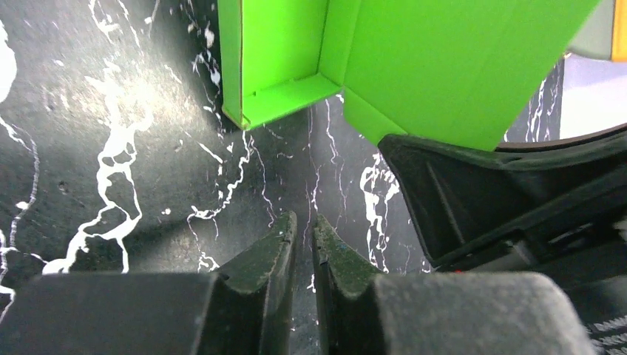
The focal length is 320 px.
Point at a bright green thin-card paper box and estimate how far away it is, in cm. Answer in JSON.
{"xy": [438, 66], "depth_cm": 15.1}
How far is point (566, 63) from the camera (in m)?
0.58
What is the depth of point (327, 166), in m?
0.25
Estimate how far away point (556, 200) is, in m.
0.11
